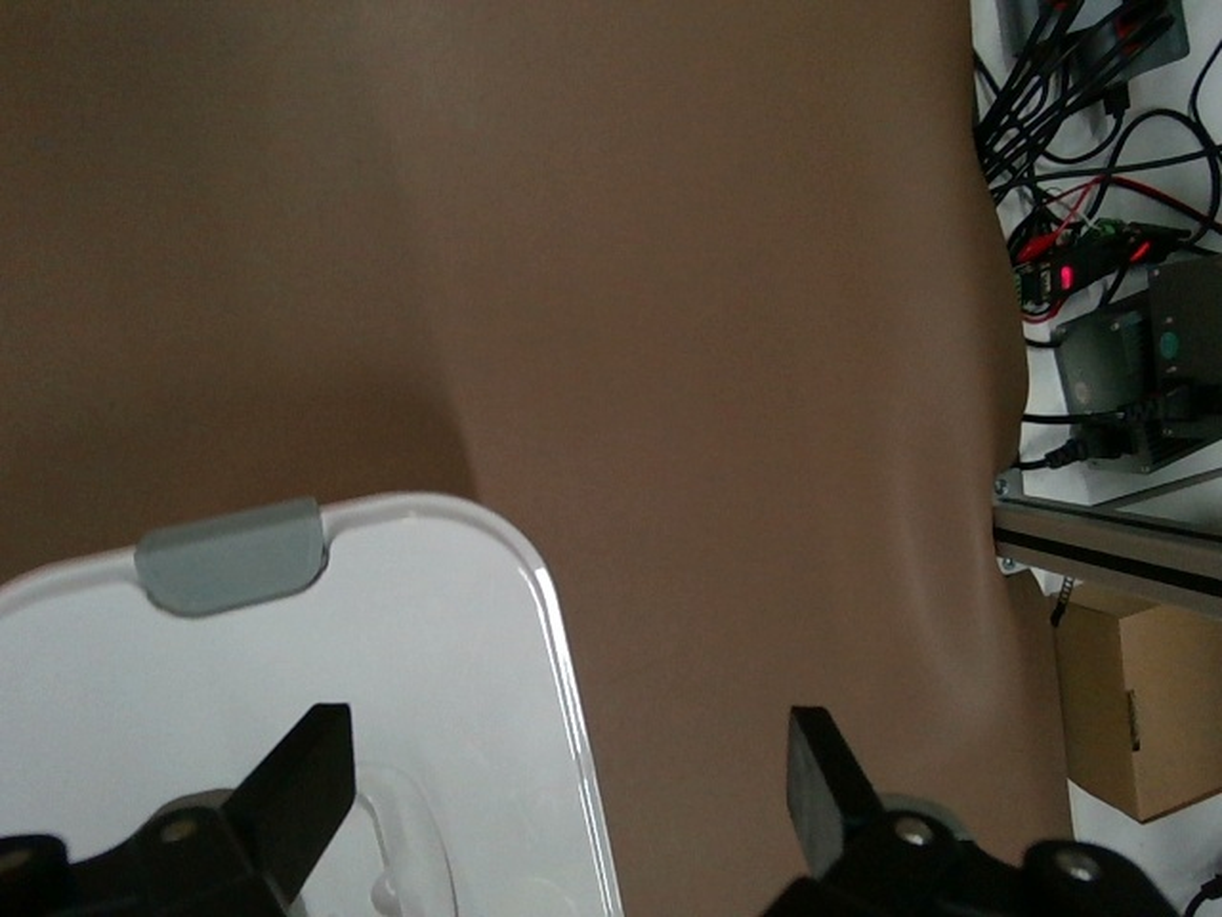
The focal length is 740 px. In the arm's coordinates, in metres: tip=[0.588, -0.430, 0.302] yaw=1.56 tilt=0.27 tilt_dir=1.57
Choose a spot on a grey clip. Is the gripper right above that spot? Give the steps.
Grey clip: pixel (230, 554)
Spot straight below the gripper: (496, 588)
Offset right in the picture ≈ -0.099 m
Offset up in the picture ≈ 0.022 m
Picture right, in the arm's axes = (cos(yaw), sin(yaw)) = (cos(1.56), sin(1.56)) = (0.011, 1.000)
Picture up, in the arm's axes = (-sin(yaw), cos(yaw)) = (-1.000, 0.011)
Move = offset right × picture right + offset up × picture up = -0.099 × (0.011, 1.000) + 0.022 × (-1.000, 0.011) = (-0.023, -0.099) m
Target = tip + move = (0.588, -0.430) + (-0.023, -0.099) = (0.565, -0.529) m
Length of the move = √((-0.023)² + (-0.099)²) = 0.102 m
Lined up (within 0.02 m)? 0.102 ≥ 0.02, so no
